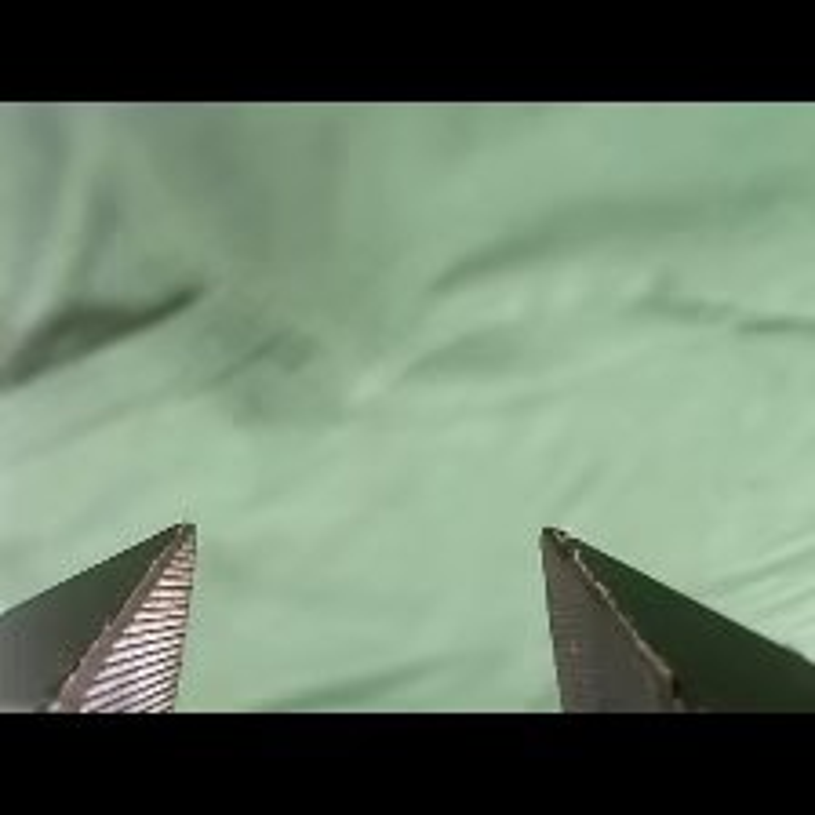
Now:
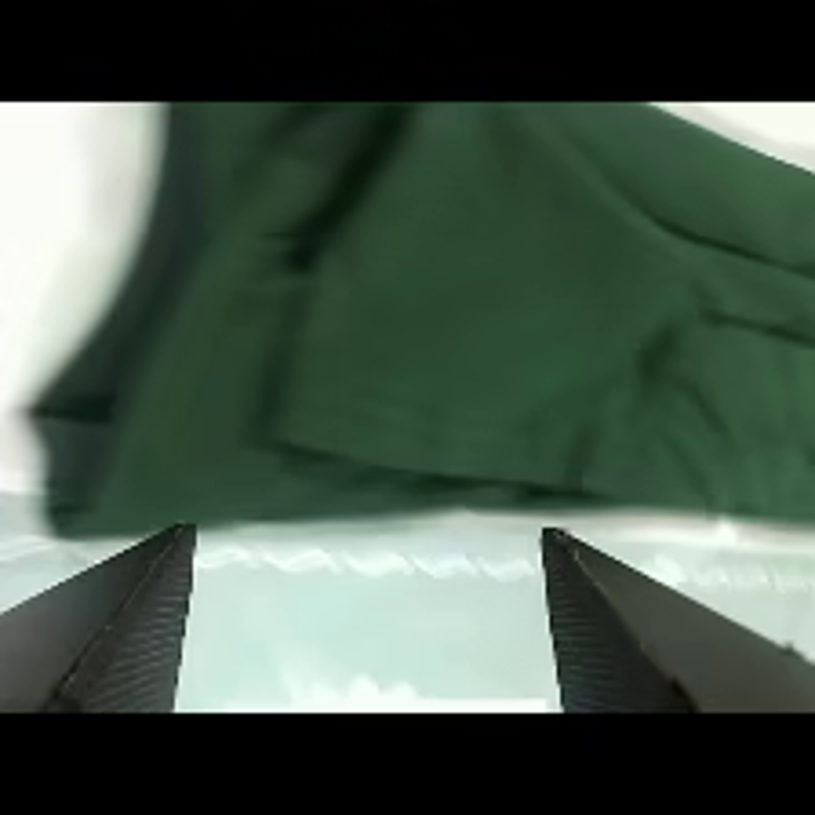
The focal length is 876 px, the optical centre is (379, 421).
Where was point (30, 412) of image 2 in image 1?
out of view
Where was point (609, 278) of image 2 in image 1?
out of view
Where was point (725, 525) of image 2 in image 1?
out of view
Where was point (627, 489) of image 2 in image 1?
out of view
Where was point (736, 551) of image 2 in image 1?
out of view
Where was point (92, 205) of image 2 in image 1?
out of view
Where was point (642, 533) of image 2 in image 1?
out of view
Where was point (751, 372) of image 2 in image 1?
out of view
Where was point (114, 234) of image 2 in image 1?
out of view
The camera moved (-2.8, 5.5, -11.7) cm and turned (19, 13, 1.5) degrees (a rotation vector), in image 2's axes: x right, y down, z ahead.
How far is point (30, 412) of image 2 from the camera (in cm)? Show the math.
In image 1: out of view, so can't triangulate
Depth ≈ 27.3 cm
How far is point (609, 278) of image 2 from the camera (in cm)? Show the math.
In image 1: out of view, so can't triangulate
Depth ≈ 37.1 cm
